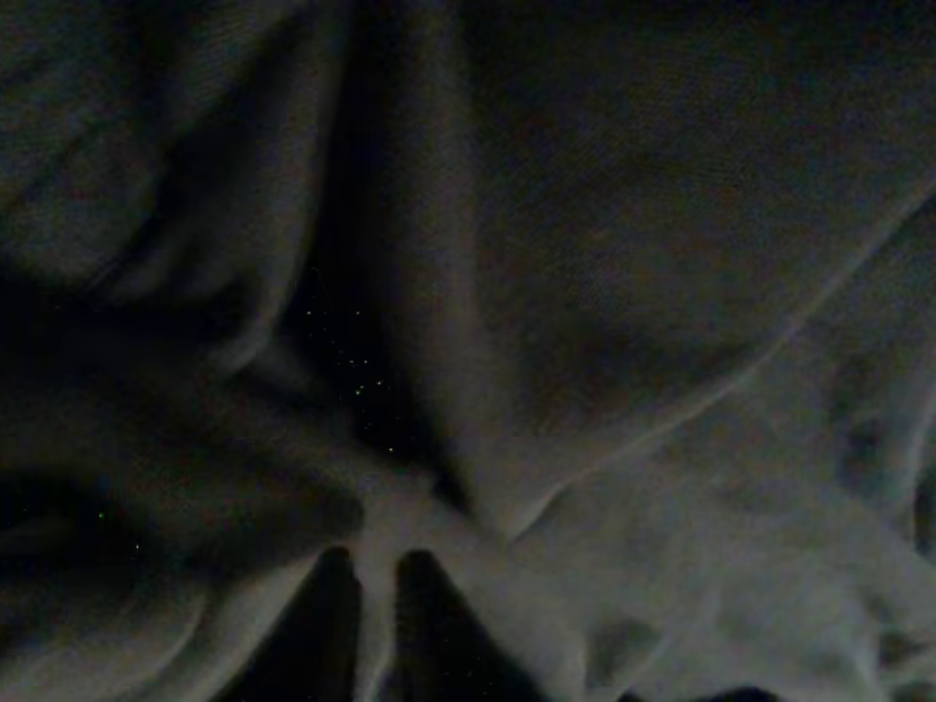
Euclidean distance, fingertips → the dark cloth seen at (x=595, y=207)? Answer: 7.1 centimeters.
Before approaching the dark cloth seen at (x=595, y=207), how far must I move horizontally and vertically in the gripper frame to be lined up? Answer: 3.7 centimeters right; 4.9 centimeters up.
